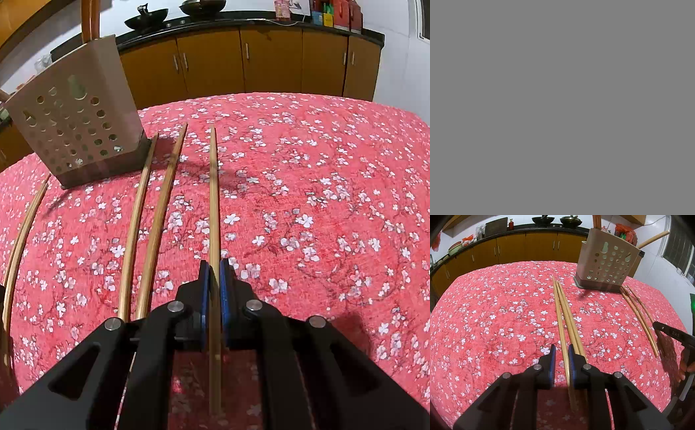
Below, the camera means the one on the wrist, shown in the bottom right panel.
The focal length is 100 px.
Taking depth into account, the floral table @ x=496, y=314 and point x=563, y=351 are 128 mm apart.
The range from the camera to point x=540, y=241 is 905 mm.
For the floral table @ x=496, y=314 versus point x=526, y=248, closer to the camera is the floral table @ x=496, y=314.
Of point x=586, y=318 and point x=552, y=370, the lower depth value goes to point x=552, y=370.
